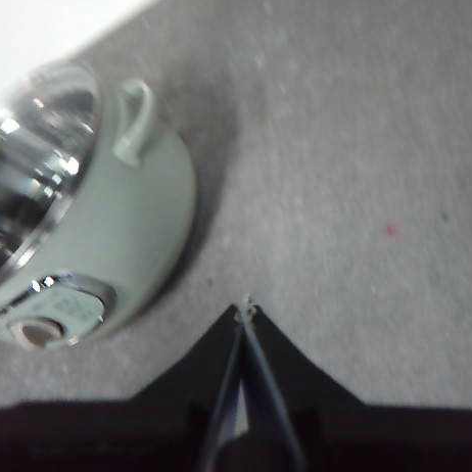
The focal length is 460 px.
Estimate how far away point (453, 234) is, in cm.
30.1
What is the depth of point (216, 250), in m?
0.413
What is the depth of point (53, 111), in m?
0.451
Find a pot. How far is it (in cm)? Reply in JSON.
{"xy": [107, 236], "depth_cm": 35.4}
